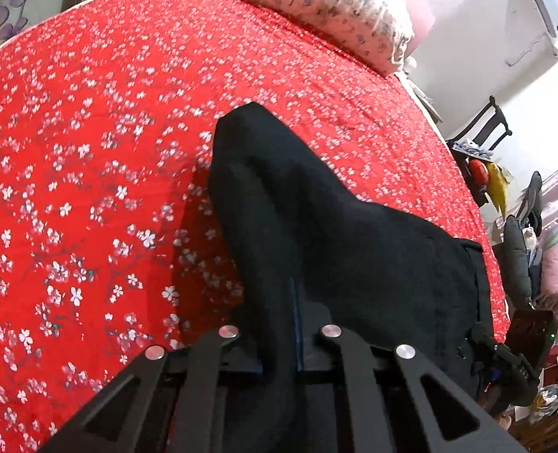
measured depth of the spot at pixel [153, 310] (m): 0.123
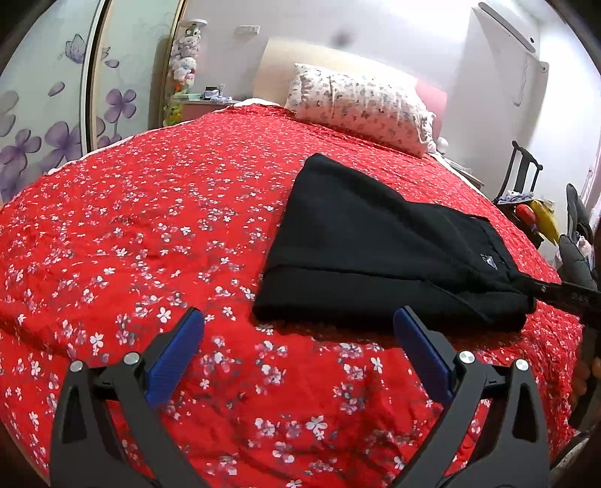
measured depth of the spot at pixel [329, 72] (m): 0.986
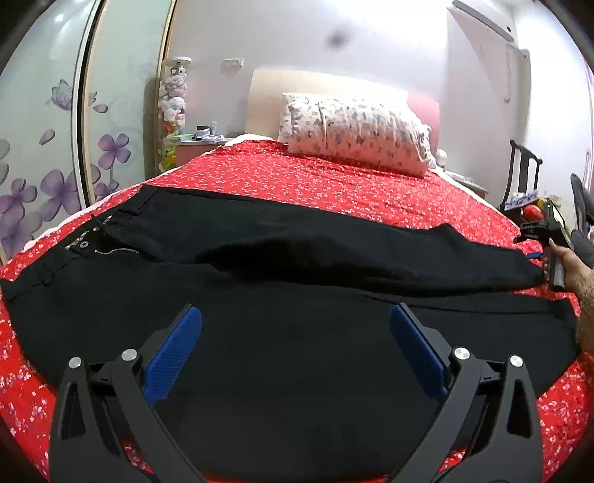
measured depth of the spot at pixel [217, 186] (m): 0.520
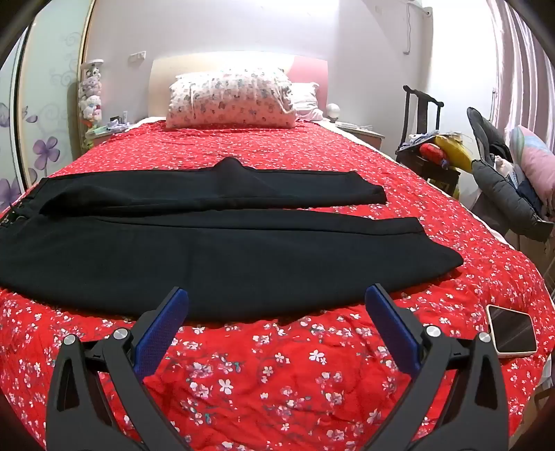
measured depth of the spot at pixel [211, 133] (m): 0.852
